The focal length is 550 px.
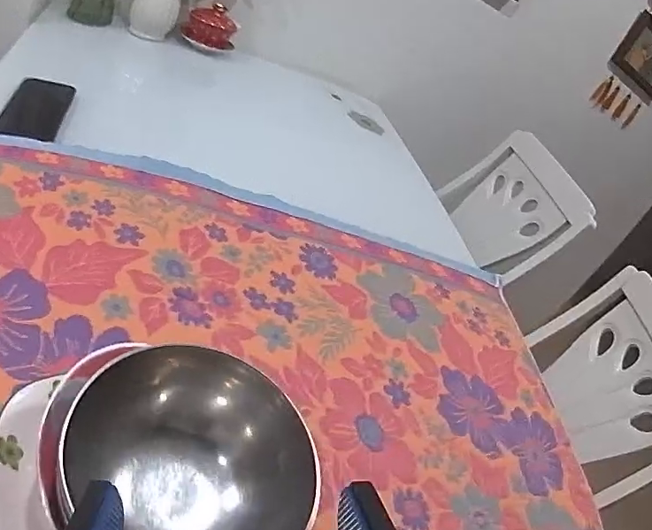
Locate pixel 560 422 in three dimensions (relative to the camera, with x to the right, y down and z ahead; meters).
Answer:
(0.311, 0.188, 0.640)

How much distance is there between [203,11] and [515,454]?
3.149ft

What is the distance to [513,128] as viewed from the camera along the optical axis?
1422 mm

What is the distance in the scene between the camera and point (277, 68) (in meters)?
1.167

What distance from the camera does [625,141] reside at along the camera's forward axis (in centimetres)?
151.8

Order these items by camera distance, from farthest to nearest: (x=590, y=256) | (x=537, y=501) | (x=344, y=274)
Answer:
(x=590, y=256), (x=344, y=274), (x=537, y=501)

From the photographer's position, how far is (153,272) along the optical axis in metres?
0.475

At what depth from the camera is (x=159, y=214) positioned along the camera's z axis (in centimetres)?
54.3

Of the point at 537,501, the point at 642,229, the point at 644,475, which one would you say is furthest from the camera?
the point at 642,229

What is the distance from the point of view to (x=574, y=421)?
34.38 inches

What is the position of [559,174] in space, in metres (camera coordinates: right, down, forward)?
(0.508, -0.207, 1.095)

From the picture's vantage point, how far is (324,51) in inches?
47.01

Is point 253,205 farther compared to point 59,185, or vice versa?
point 253,205

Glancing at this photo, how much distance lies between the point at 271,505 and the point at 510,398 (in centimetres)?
45.8

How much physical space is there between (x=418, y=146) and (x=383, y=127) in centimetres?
24.9

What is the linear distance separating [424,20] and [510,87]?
309 millimetres

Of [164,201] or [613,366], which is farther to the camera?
[613,366]

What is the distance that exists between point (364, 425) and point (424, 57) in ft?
3.393

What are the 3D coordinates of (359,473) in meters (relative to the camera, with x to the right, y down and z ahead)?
(0.031, 0.169, 0.423)

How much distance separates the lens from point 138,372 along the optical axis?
23.7 centimetres

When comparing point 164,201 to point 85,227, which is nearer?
point 85,227

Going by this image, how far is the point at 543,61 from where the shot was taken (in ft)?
4.263

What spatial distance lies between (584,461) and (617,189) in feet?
3.747
